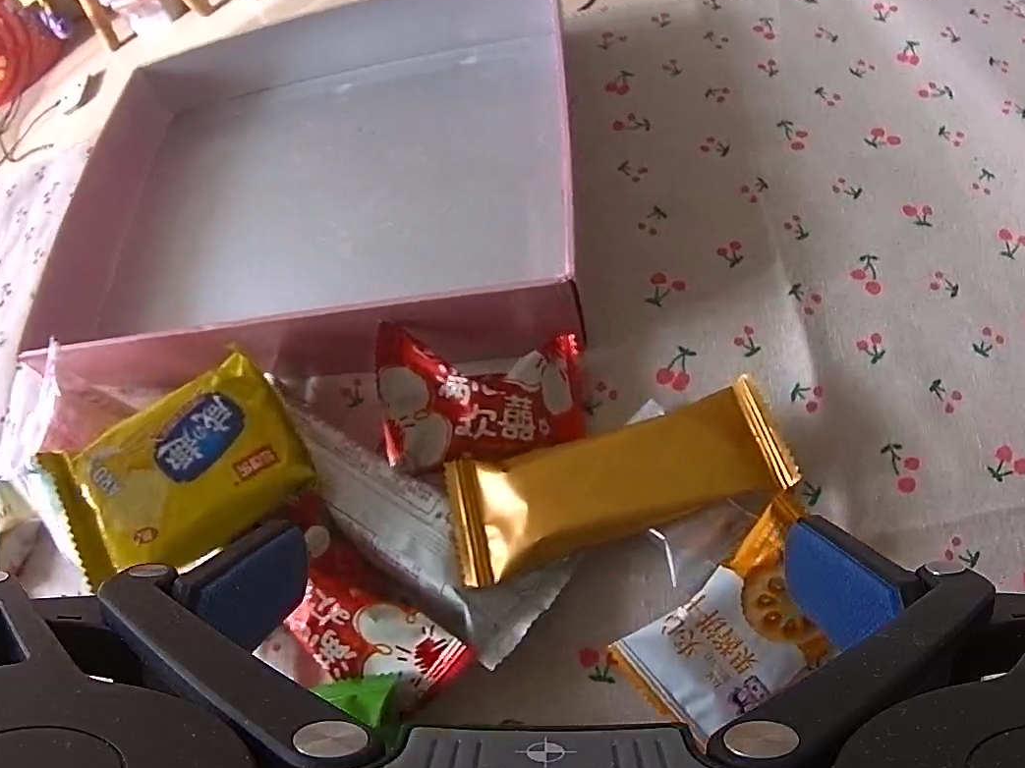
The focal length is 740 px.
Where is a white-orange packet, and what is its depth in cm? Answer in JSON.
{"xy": [733, 644], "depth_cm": 19.6}
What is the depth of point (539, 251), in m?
0.299
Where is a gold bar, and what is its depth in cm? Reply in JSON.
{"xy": [615, 487], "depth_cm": 21.9}
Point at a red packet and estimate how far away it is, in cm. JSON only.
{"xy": [487, 409], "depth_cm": 23.7}
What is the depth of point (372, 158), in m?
0.342
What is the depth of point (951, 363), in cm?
24.2
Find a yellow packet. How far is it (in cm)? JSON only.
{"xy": [183, 467], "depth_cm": 21.1}
